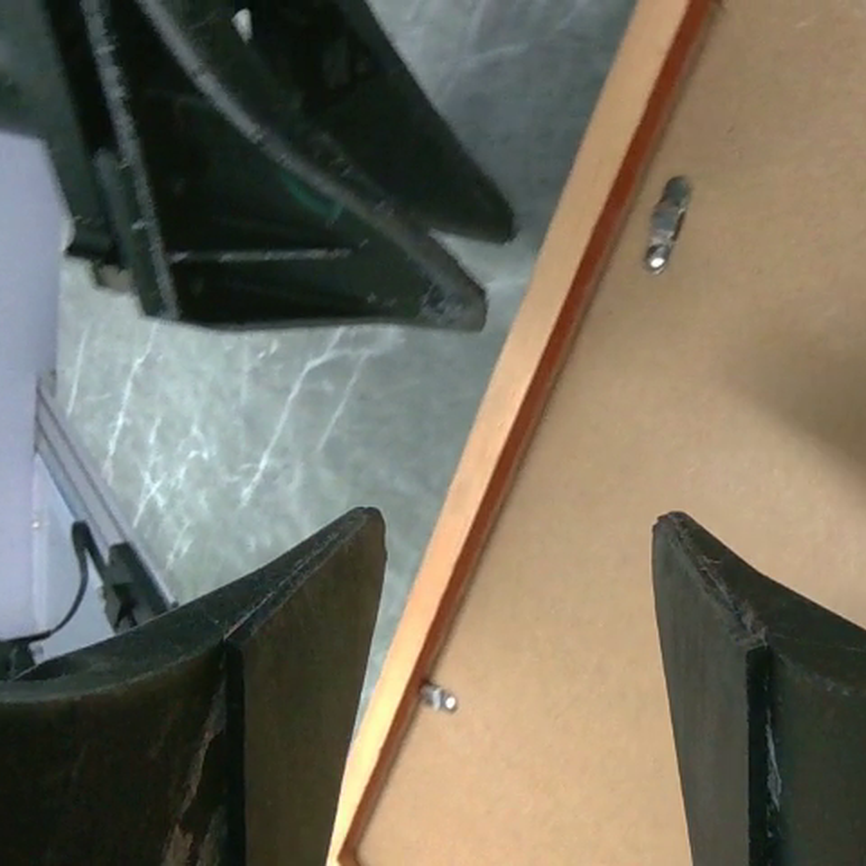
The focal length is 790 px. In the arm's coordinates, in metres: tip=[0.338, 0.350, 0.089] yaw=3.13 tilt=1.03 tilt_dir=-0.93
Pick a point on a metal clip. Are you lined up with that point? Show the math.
Metal clip: at (670, 211)
Going straight down, the gripper lands at: (711, 483)
Offset right in the picture ≈ -0.012 m
Offset up in the picture ≈ 0.066 m
Picture right, in the arm's axes = (cos(yaw), sin(yaw)) = (cos(3.13), sin(3.13)) = (-1.000, 0.012)
Picture up, in the arm's axes = (-sin(yaw), cos(yaw)) = (-0.012, -1.000)
Move = offset right × picture right + offset up × picture up = -0.012 × (-1.000, 0.012) + 0.066 × (-0.012, -1.000) = (0.011, -0.066) m
Target = tip + move = (0.338, 0.350) + (0.011, -0.066) = (0.349, 0.284) m
Distance to move = √(0.011² + (-0.066)²) = 0.067 m
Lined up (within 0.02 m)? 0.067 ≥ 0.02, so no
